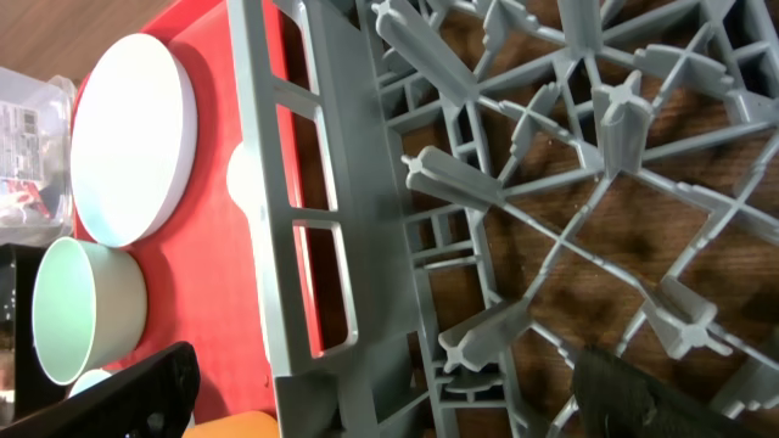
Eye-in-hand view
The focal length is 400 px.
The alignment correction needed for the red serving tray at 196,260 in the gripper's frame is 14.9 cm left and 8.6 cm down.
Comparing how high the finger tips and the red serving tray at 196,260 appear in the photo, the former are lower.
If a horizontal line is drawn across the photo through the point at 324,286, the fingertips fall below it.
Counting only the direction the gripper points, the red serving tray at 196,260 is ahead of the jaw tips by 19.2 cm.
